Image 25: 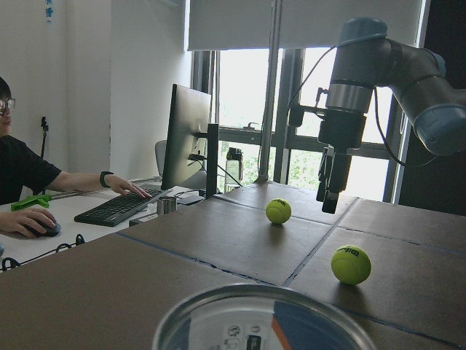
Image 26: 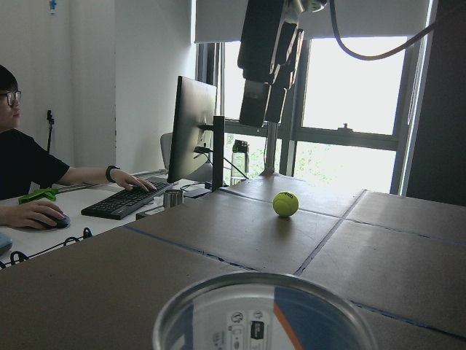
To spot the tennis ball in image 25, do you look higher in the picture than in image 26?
no
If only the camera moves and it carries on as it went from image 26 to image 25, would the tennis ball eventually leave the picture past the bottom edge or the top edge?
the bottom edge
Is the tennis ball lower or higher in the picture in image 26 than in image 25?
higher
